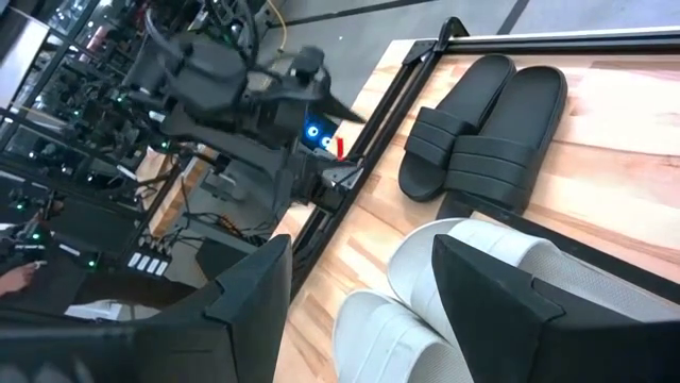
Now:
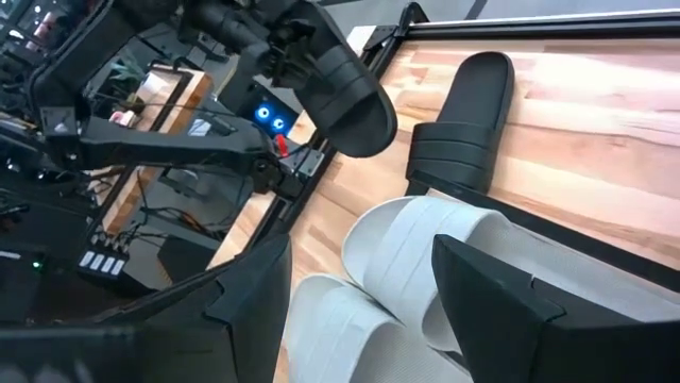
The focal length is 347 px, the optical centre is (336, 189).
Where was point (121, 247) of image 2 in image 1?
[165, 249]
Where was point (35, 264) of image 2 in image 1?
[90, 263]
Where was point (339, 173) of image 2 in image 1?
[378, 186]
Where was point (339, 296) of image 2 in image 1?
[386, 313]
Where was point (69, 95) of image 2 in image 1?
moved
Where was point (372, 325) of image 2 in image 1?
[421, 344]
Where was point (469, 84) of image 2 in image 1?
[515, 99]
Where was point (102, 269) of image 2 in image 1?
[148, 270]
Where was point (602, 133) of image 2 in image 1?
[657, 153]
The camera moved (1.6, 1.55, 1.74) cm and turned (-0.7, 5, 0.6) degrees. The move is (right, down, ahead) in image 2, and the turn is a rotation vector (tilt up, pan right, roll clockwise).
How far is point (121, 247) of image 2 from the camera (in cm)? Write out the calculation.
Same point in image 1: (165, 249)
Lens distortion: small
Without the rotation = (165, 249) rotated by (0.7, -5, -0.6) degrees = (127, 249)
Shift in x = 127 - 121 = 6 px, too small to triangulate
Depth by eye ≈ 158.4 cm
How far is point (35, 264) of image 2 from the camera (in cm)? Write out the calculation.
Same point in image 1: (90, 263)
Lens distortion: small
Without the rotation = (90, 263) rotated by (0.7, -5, -0.6) degrees = (43, 266)
Shift in x = 43 - 35 = 8 px, too small to triangulate
Depth by eye ≈ 143.0 cm
